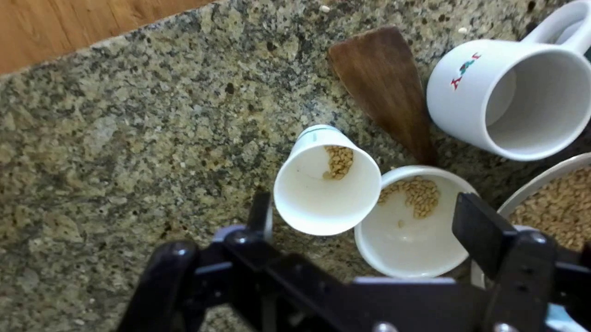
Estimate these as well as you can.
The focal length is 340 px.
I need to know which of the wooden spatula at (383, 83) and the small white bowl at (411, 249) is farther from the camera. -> small white bowl
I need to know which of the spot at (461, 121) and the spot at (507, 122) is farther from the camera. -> spot at (507, 122)
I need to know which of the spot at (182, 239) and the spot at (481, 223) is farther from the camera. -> spot at (182, 239)
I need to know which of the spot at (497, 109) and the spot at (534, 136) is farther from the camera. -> spot at (497, 109)
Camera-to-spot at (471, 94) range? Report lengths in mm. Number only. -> 268
